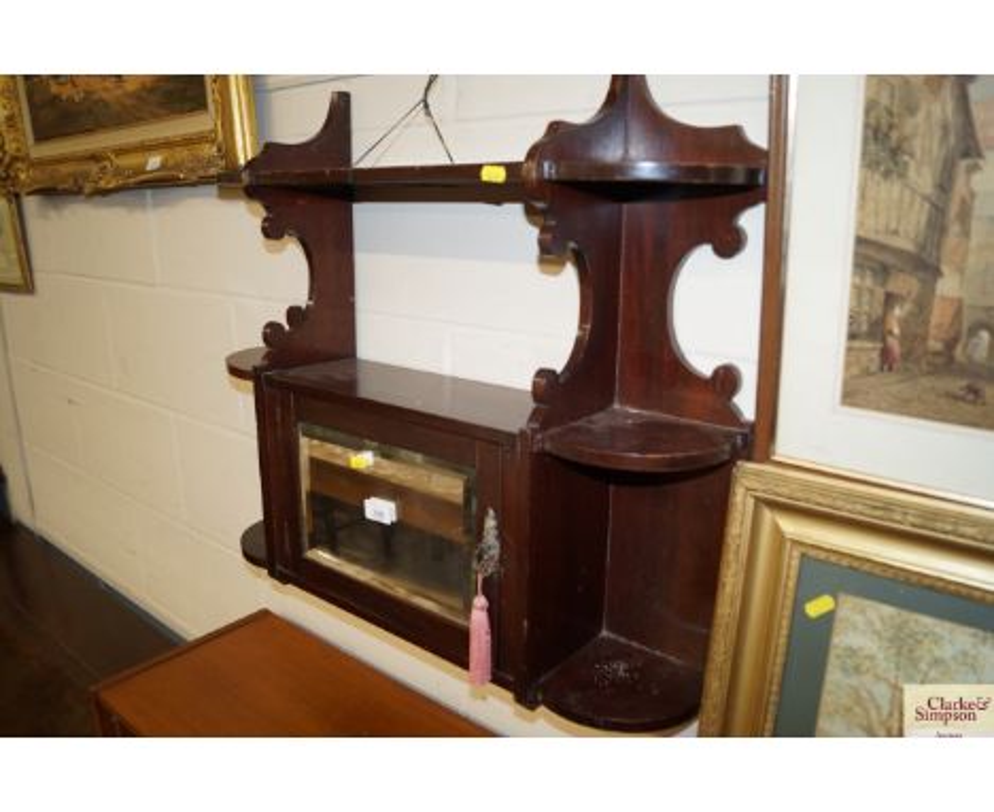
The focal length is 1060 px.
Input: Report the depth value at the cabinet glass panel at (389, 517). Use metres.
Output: 1.120 m
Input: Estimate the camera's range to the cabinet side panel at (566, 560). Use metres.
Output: 1.037 m
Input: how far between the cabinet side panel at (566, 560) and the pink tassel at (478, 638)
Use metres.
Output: 0.113 m
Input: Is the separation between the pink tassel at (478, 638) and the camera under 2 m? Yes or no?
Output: yes
